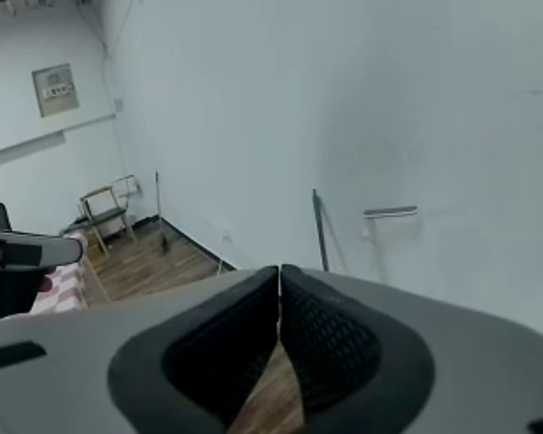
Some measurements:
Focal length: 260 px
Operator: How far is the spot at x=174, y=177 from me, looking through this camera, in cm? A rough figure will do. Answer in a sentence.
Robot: The spot at x=174, y=177 lies at roughly 205 centimetres from the camera.
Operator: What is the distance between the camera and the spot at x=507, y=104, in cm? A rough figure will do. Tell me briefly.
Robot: The spot at x=507, y=104 sits 36 centimetres from the camera.
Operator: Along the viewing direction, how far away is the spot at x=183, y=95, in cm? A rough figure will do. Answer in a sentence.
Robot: Looking through the camera, the spot at x=183, y=95 is about 132 centimetres away.
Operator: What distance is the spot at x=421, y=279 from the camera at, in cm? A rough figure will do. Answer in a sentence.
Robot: The distance from the camera to the spot at x=421, y=279 is 73 centimetres.
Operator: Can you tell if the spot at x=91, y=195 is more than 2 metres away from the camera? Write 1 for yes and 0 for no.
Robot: 1
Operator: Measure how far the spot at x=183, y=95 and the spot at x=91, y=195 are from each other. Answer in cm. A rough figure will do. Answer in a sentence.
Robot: The estimated distance from the spot at x=91, y=195 to the spot at x=183, y=95 is 212 centimetres.
